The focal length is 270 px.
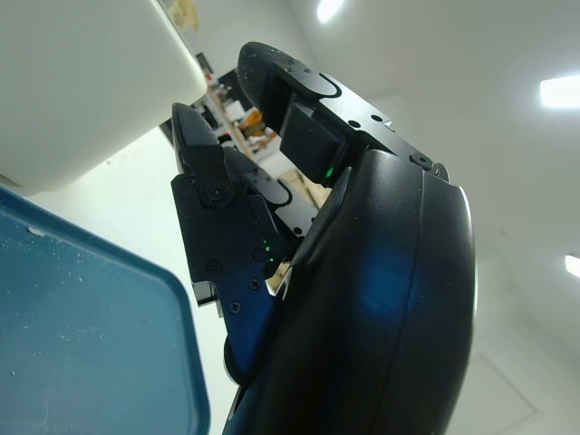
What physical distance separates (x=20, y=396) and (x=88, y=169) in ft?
0.556

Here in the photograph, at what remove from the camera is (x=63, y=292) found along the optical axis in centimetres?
18.1

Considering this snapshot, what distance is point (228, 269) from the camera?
0.246 feet

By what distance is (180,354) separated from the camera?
25.2 centimetres

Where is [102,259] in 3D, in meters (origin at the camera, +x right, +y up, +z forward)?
(-0.149, -0.039, 0.228)

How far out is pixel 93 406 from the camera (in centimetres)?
15.9

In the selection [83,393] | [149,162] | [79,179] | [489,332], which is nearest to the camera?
[83,393]

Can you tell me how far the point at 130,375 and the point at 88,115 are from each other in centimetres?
18.9

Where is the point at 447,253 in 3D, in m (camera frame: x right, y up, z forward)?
(0.039, -0.009, 0.064)

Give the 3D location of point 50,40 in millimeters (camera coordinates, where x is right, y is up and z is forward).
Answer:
(-138, 103, 158)

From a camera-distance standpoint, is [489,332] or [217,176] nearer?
[217,176]

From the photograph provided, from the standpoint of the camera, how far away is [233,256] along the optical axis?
0.252 feet

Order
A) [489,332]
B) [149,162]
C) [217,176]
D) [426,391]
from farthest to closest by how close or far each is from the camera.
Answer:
1. [489,332]
2. [149,162]
3. [217,176]
4. [426,391]

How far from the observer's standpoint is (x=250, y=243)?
8.0 cm

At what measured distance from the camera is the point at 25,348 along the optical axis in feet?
0.468

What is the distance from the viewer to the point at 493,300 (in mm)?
3343

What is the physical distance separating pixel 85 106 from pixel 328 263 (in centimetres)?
21.5

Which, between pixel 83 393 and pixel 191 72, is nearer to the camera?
pixel 83 393

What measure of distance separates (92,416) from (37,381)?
0.125ft

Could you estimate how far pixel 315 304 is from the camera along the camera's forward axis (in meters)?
0.060

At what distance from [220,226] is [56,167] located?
0.211 meters

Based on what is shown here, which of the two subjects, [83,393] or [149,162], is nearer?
[83,393]

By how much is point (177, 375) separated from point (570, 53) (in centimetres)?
279.2
